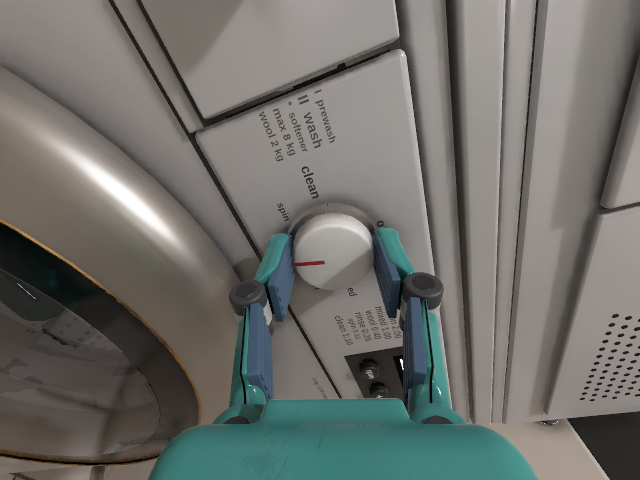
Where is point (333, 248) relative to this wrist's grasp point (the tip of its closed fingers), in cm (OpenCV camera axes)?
(0.0, -0.8, -0.5)

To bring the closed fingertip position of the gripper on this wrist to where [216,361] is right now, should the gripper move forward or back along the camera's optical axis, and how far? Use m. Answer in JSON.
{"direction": "forward", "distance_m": 0.038}

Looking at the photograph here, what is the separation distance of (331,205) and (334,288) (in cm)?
4.9

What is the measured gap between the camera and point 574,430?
0.407 metres

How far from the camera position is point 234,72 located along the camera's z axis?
0.107 metres

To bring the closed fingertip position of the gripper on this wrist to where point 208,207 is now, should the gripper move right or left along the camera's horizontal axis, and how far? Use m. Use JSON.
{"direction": "left", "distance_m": 0.075}

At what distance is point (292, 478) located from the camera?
0.042m

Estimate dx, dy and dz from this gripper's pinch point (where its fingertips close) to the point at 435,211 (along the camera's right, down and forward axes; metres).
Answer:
(0.062, -0.029, 0.013)

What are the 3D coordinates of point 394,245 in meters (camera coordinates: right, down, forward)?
(0.037, 0.003, 0.122)

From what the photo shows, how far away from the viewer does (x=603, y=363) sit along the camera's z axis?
205 millimetres

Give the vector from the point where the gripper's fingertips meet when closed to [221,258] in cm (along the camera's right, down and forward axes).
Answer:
(-7.2, 0.0, 2.6)

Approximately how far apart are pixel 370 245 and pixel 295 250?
0.040 metres

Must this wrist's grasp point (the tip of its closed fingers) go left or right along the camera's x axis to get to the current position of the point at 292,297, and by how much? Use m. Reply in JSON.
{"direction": "left", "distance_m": 0.028}

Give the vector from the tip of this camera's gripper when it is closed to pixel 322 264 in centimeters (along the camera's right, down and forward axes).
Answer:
(-0.6, 0.1, 0.1)

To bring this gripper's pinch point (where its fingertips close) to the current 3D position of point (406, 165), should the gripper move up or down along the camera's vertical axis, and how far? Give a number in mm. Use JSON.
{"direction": "up", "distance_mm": 51}

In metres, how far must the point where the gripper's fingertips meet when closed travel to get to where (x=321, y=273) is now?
0.011

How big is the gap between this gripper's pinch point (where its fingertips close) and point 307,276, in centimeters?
1.8

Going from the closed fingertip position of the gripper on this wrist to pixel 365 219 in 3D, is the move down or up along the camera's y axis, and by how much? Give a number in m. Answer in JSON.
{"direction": "up", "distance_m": 0.023}

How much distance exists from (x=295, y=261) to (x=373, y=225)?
0.156 feet

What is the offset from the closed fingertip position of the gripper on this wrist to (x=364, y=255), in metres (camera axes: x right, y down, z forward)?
(0.017, -0.004, -0.003)
